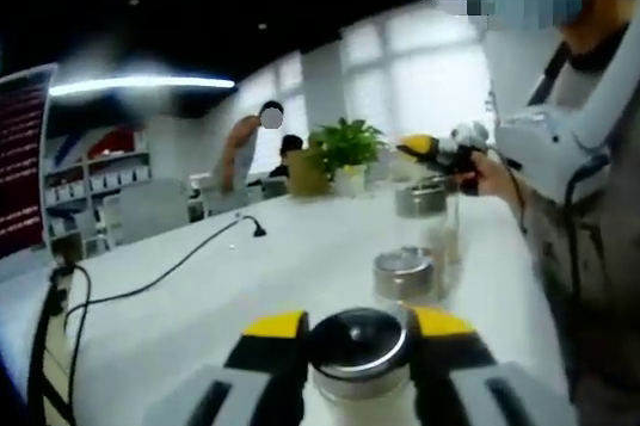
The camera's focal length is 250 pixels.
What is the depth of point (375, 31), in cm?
252.8
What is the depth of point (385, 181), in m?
1.47
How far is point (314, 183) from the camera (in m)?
1.28
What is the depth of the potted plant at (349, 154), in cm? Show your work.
True size ~ 31.2 cm
Edges: (325, 169), (381, 137)
Apparent size = sqrt((381 - 325)**2 + (169 - 137)**2) = 64 px
Depth = focal length * true size / apparent size = 250 * 31.2 / 64 = 121.9 cm
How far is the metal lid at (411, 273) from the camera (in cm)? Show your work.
True size ~ 4.0 cm
Edges: (374, 273), (434, 273)
Apparent size = 434 - 374 = 60 px
Depth = focal length * true size / apparent size = 250 * 4.0 / 60 = 16.7 cm
